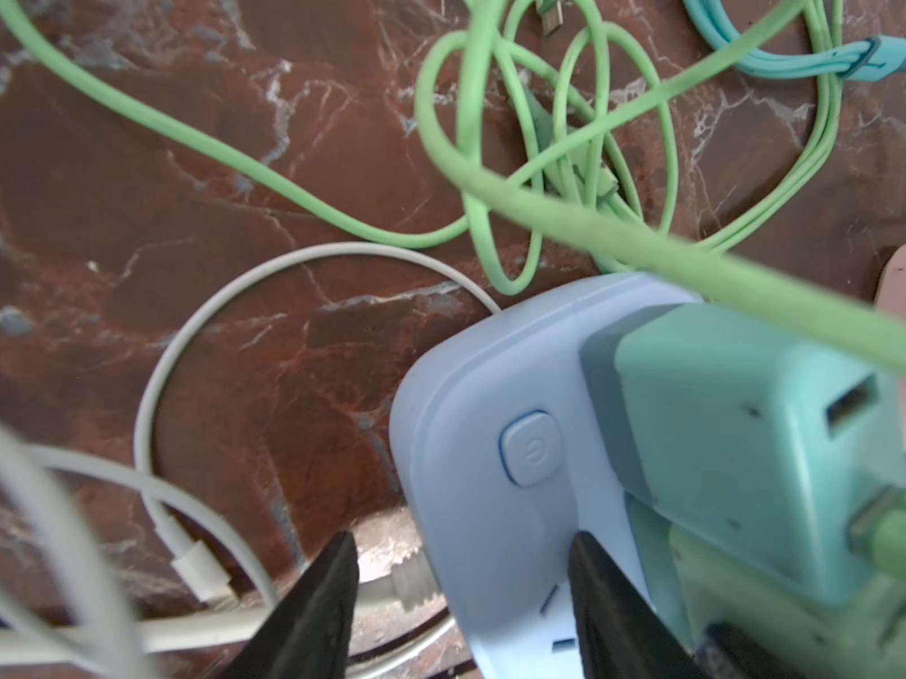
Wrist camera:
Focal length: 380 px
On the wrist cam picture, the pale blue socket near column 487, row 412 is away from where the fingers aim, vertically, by 37 millimetres up.
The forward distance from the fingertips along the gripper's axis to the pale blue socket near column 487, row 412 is 6 millimetres.
